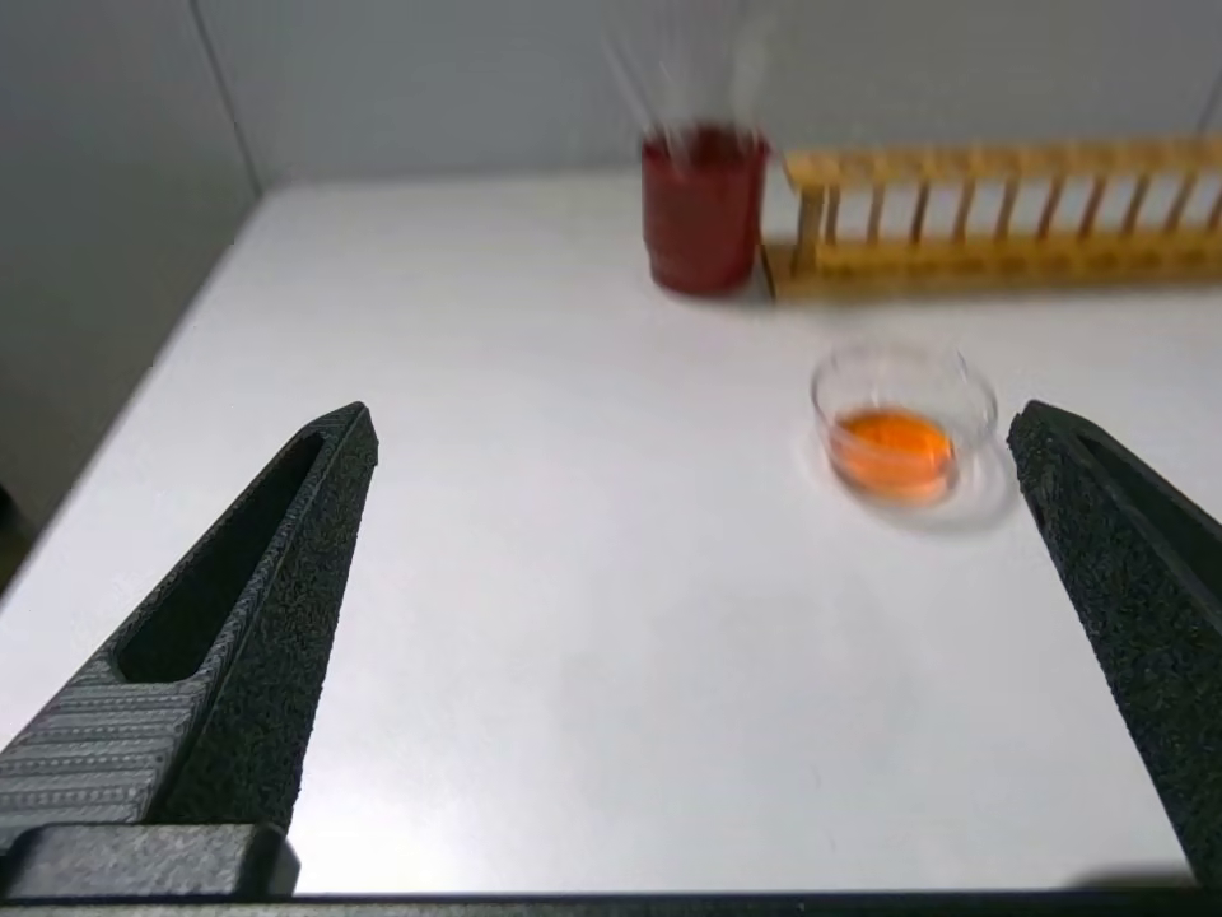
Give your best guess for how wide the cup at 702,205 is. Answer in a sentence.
Measured across, the cup at 702,205 comes to 7.2 cm.
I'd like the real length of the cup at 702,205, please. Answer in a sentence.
The estimate for the length of the cup at 702,205 is 11.2 cm.
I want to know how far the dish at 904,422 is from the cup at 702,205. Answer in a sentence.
As the crow flies, the dish at 904,422 to the cup at 702,205 is 17.8 cm.
